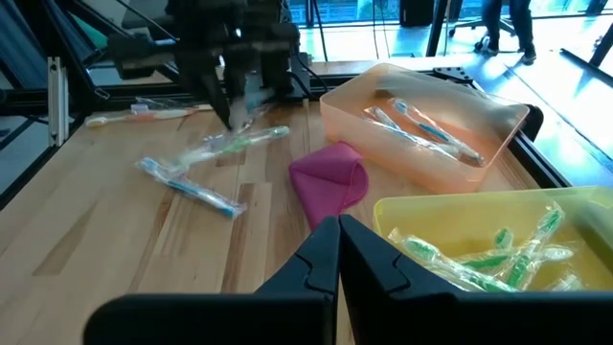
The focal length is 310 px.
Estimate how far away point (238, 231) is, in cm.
37.1
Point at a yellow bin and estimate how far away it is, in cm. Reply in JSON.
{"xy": [456, 220], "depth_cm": 32.7}
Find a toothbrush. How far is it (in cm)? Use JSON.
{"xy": [431, 128], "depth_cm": 49.7}
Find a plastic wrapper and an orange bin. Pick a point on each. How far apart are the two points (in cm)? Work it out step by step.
Plastic wrapper: at (228, 207), depth ≈ 39.7 cm
Orange bin: at (477, 116), depth ≈ 48.2 cm
Offset across the image ≈ 38.9 cm
Depth offset = 48.2 − 39.7 = 8.5 cm
Straight-line distance = √(offset across the image² + depth offset²) = √(38.9² + 8.5²) = 39.8 cm
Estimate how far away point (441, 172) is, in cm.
38.8
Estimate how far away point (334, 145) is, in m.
0.46
